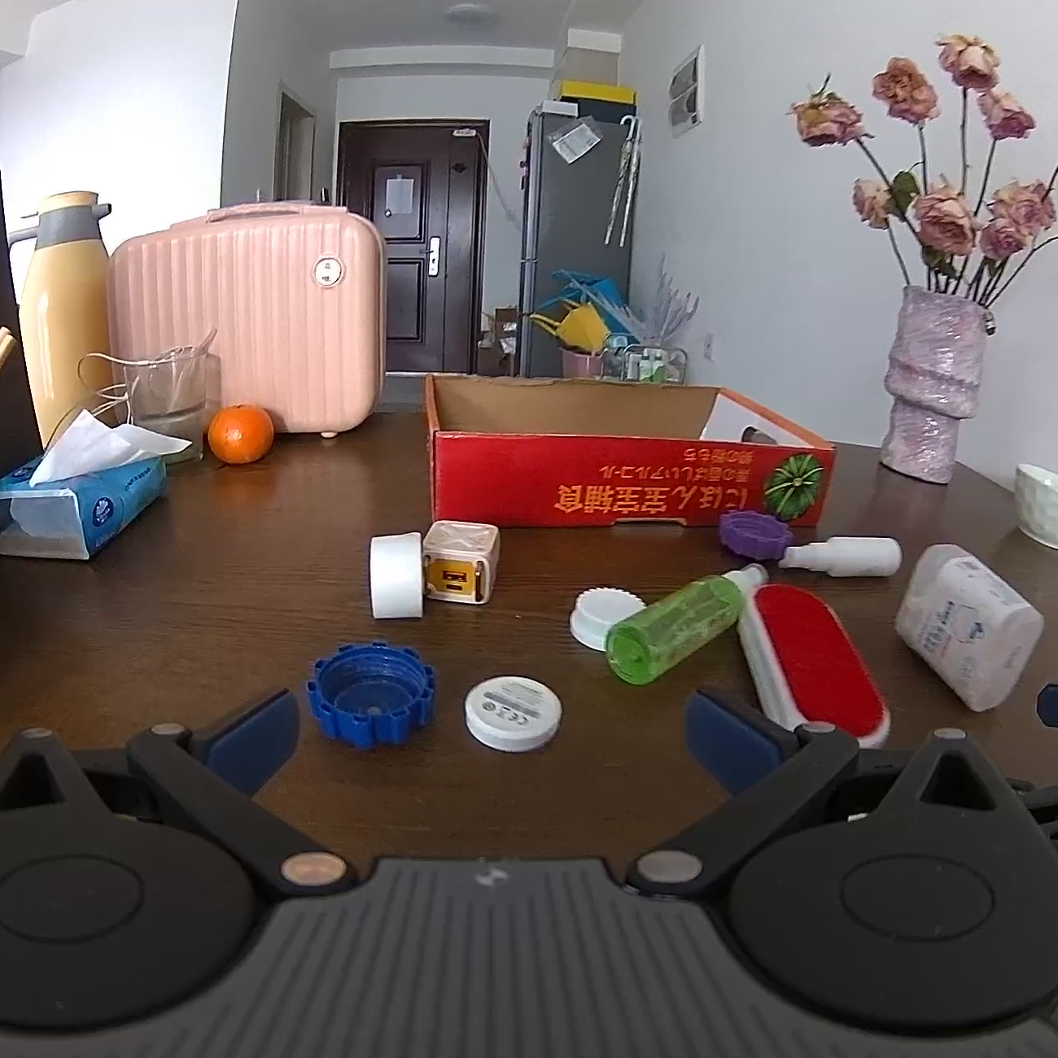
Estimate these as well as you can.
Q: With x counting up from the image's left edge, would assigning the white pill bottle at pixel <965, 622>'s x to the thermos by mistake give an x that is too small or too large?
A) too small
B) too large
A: B
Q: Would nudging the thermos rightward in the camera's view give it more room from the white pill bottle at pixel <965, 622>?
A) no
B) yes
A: A
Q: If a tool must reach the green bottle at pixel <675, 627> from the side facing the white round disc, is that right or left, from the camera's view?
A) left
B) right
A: A
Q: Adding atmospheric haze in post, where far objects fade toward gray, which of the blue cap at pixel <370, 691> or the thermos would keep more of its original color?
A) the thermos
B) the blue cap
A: B
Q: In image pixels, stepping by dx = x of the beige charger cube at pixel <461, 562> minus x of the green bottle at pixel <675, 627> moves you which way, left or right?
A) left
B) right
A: A
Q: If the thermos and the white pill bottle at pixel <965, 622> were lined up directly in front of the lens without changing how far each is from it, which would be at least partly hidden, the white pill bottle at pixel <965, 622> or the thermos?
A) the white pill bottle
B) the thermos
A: B
